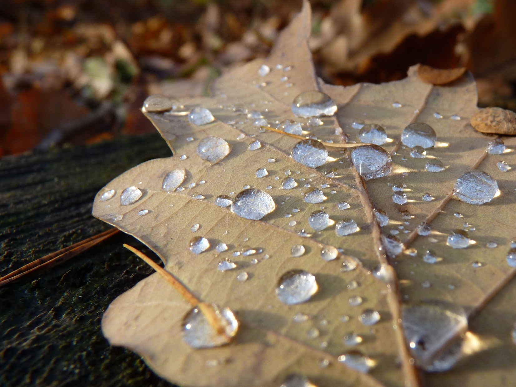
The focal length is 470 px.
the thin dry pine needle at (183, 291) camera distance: 58 millimeters
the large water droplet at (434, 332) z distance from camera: 50 millimeters
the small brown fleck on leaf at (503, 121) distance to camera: 80 millimeters
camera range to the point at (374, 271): 57 millimeters
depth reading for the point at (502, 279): 56 millimeters
